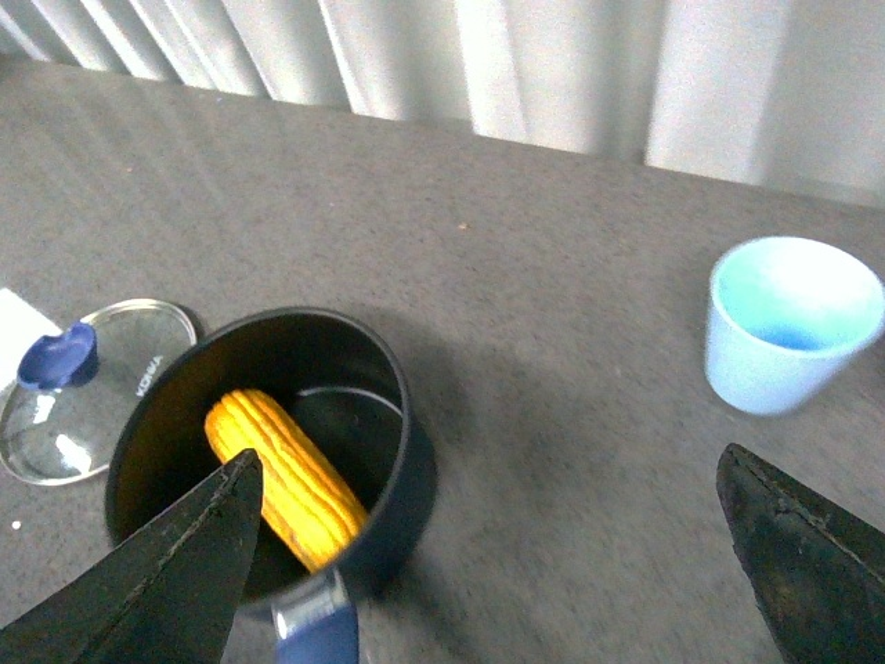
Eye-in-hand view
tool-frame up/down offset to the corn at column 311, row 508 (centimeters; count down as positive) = 16.1
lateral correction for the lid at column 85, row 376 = left
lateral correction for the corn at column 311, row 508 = left
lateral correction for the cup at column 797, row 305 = right
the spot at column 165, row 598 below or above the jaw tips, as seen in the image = below
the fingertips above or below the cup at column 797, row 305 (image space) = below
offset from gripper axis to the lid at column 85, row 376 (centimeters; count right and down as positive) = [-27.9, 16.1]
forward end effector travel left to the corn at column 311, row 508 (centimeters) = 13.7
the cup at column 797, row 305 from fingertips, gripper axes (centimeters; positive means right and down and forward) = [18.9, 6.6, 19.7]
